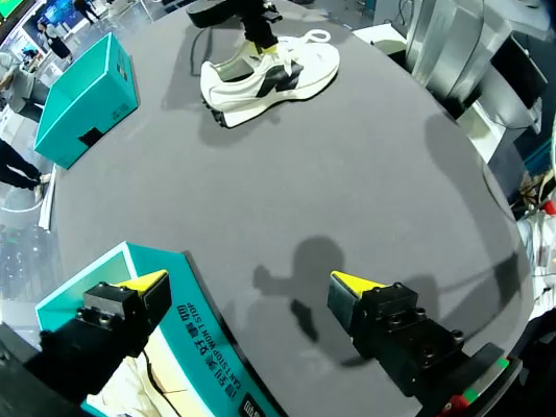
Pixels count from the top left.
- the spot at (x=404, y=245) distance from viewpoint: 30.3cm
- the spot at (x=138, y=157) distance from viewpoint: 38.7cm
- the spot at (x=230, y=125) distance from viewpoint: 37.3cm
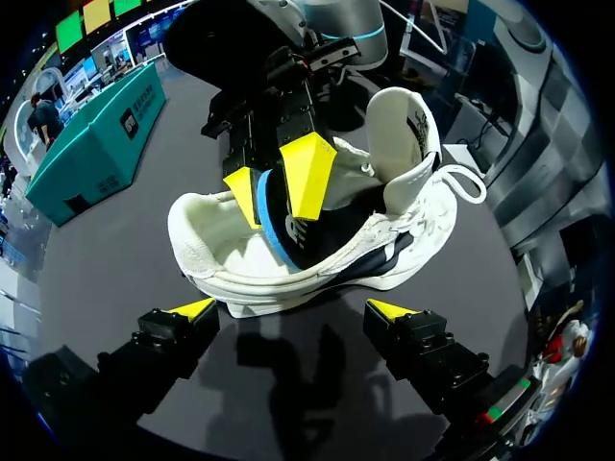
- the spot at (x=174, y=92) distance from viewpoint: 43.8cm
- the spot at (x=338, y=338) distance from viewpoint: 17.2cm
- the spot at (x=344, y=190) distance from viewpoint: 16.1cm
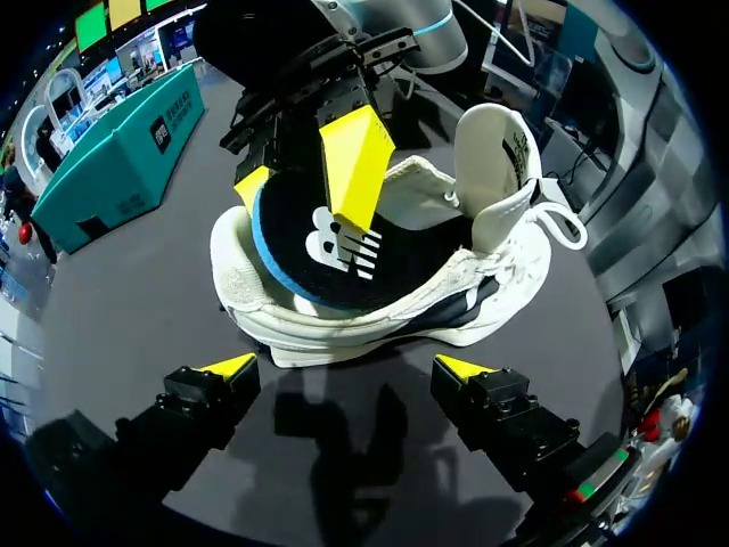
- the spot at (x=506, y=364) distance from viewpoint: 18.2cm
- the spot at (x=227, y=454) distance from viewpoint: 13.5cm
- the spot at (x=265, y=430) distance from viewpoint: 15.1cm
